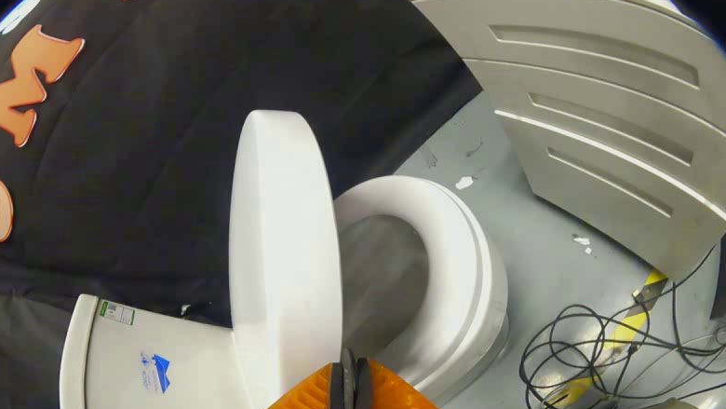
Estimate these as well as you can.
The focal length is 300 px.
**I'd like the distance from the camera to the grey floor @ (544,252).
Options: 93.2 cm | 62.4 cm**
62.4 cm

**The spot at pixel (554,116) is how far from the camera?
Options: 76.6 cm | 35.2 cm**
35.2 cm

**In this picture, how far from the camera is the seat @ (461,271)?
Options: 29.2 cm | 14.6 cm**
29.2 cm

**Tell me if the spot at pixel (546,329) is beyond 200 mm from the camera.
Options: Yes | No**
Yes

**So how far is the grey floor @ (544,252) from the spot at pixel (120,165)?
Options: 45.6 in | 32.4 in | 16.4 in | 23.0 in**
45.6 in

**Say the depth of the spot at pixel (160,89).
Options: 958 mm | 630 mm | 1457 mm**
630 mm

